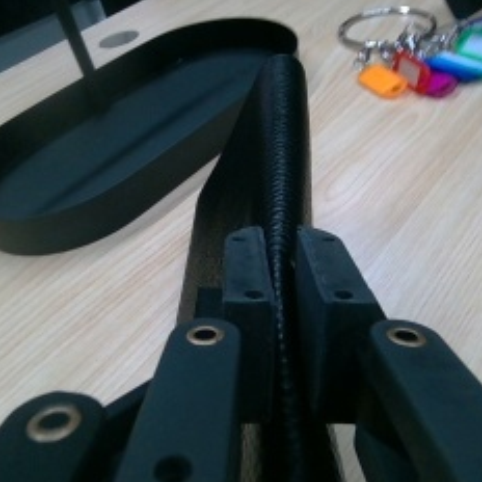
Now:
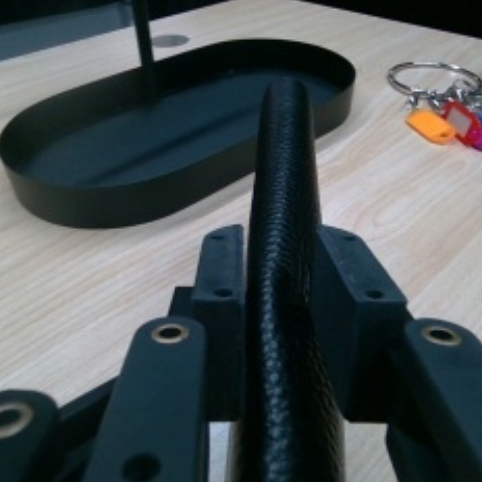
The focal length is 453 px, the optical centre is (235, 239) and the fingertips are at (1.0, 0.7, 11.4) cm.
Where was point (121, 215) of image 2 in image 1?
[77, 235]
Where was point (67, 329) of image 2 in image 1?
[33, 359]
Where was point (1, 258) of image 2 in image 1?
out of view
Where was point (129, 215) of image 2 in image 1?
[85, 233]
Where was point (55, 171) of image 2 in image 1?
[15, 200]
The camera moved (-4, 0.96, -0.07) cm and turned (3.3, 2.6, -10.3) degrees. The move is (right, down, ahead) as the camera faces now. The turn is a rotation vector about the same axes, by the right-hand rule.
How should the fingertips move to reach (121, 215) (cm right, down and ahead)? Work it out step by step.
Match in image 1: (77, 235)
Lens distortion: small
Without the rotation = (77, 235) rotated by (-3.3, -2.6, 10.3) degrees = (55, 231)
Parallax in x = 55 - 121 = -66 px
Pixels from centre = 55 - 235 = -180 px
Depth = (focal length × move right - pixels from centre × move ahead) / parallax = (453 × (-4) - (-180) × (-0.07)) / (-66) = (-1812 - 12.6) / (-66) = -1824.6 / (-66) = 27.6 cm
Right of the camera = (x - centre x) × depth / focal length = (121 - 235) × 27.6 / 453 = -6.9 cm
Down from the camera = (y - centre y) × depth / focal length = (215 - 239) × 27.6 / 453 = -1.5 cm
Offset = (right, down, depth) - fingertips = (-6.9, -1.5, 27.6) - (1.0, 0.7, 11.4) = (-7.9, -2.2, 16.2) cm
Between the fingers? no
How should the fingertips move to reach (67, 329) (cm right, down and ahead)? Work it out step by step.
Match in image 1: (33, 359)
Lens distortion: small
Without the rotation = (33, 359) rotated by (-3.3, -2.6, 10.3) degrees = (-17, 349)
Parallax in x = -17 - 67 = -84 px
Pixels from centre = -17 - 235 = -252 px
Depth = (focal length × move right - pixels from centre × move ahead) / parallax = (453 × (-4) - (-252) × (-0.07)) / (-84) = (-1812 - 17.64) / (-84) = -1829.64 / (-84) = 21.8 cm
Right of the camera = (x - centre x) × depth / focal length = (67 - 235) × 21.8 / 453 = -8.1 cm
Down from the camera = (y - centre y) × depth / focal length = (329 - 239) × 21.8 / 453 = 4.3 cm
Offset = (right, down, depth) - fingertips = (-8.1, 4.3, 21.8) - (1.0, 0.7, 11.4) = (-9.1, 3.6, 10.4) cm
Between the fingers? no
